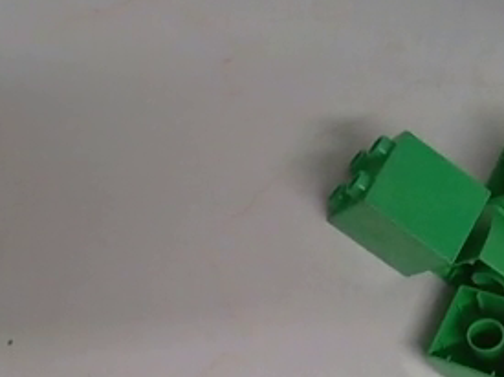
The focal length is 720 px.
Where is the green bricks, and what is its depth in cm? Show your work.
Pixel: (460, 229)
Edges: (374, 252), (442, 155)
Size in pixels = √((442 - 374)² + (252 - 155)²) = 118 px
Actual size ≈ 4.2 cm
Distance = focal length · actual size / size in pixels = 720 · 4.2 / 118 = 25.6 cm
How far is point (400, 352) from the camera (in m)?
0.271
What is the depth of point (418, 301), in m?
0.275
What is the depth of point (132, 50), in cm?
26.6
